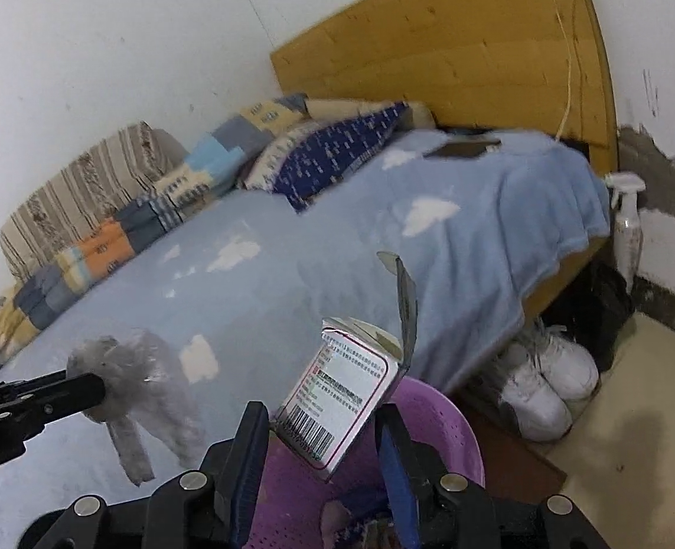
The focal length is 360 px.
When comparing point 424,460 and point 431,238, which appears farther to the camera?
point 431,238

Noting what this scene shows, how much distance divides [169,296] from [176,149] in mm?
926

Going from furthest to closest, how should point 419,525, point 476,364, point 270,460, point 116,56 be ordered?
point 116,56, point 476,364, point 270,460, point 419,525

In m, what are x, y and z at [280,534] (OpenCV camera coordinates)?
(-0.053, 0.251, 0.283)

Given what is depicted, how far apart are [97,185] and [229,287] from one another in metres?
0.958

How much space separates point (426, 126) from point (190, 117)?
1.009 meters

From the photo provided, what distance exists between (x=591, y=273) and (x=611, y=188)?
0.162 meters

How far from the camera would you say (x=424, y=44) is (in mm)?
708

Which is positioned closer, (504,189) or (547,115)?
(504,189)

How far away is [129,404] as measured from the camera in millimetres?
154

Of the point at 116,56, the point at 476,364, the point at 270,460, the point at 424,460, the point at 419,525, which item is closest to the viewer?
the point at 419,525

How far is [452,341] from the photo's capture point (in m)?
0.400

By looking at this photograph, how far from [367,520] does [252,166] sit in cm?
102.0

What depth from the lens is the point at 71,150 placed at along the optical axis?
3.638ft

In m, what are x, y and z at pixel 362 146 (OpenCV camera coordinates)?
(0.057, -0.290, 0.782)

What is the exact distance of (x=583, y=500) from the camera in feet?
1.266

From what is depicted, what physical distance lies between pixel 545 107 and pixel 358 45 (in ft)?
1.898

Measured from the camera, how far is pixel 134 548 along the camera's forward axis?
0.173ft

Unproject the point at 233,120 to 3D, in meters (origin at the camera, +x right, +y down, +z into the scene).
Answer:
(-0.338, -0.526, 1.108)

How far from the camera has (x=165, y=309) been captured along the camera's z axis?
2.034 ft

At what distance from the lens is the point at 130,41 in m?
1.080

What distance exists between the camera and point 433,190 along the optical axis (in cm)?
54.5

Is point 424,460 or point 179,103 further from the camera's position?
point 179,103
